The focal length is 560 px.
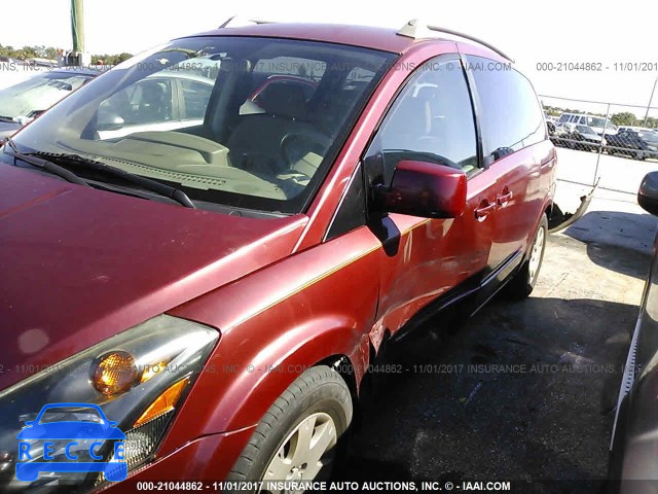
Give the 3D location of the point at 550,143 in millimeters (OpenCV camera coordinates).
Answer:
(1766, -824, 4492)

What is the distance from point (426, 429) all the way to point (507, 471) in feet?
1.42

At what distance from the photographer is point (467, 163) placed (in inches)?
115

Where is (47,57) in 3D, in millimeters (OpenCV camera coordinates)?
(-13823, -9325, 27703)

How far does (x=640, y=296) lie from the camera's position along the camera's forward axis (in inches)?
194

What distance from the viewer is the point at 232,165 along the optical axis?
7.29 ft

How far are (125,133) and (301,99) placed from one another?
0.80 m

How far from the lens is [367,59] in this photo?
2469 mm

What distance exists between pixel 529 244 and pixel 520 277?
32 centimetres

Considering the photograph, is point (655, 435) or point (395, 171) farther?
point (395, 171)

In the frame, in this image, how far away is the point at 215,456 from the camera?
1.53 meters

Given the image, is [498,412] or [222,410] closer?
[222,410]

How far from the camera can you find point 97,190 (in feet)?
6.63

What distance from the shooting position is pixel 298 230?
1881mm

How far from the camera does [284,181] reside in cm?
208

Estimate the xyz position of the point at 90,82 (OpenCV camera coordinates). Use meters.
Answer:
(-1.24, -0.86, 2.95)

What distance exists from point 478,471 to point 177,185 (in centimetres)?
186

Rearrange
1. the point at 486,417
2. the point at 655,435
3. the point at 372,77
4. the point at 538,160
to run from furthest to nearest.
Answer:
the point at 538,160 → the point at 486,417 → the point at 372,77 → the point at 655,435

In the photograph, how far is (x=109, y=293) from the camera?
5.00 feet

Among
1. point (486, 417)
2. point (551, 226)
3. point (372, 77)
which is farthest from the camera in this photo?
point (551, 226)

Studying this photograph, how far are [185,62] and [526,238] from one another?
259 centimetres

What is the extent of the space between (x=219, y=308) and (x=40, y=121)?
5.69 ft

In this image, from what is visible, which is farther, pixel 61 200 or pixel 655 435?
pixel 61 200
